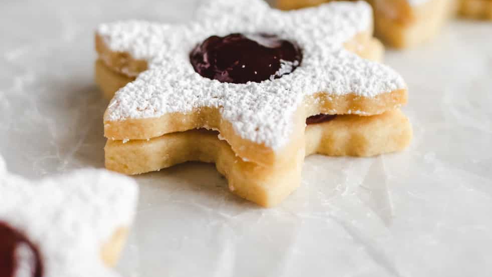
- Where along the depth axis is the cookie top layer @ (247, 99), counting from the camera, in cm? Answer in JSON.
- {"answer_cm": 31.7}
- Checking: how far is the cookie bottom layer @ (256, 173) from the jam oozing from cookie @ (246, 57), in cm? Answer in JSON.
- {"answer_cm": 3.1}
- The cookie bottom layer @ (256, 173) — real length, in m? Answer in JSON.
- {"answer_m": 0.064}
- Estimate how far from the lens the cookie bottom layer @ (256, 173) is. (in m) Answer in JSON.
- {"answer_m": 0.310}
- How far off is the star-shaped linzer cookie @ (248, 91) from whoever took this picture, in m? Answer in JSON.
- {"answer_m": 0.320}
